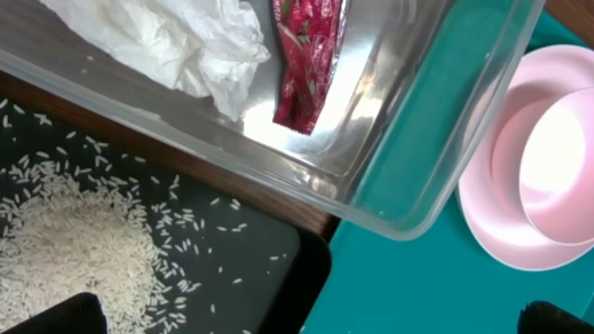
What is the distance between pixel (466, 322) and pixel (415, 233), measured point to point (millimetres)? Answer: 202
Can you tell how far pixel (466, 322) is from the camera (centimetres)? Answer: 38
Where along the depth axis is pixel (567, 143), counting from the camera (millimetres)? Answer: 368
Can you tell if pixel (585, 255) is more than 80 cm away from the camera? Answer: nope
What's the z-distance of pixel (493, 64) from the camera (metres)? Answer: 0.23
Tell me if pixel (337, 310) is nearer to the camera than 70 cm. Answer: yep
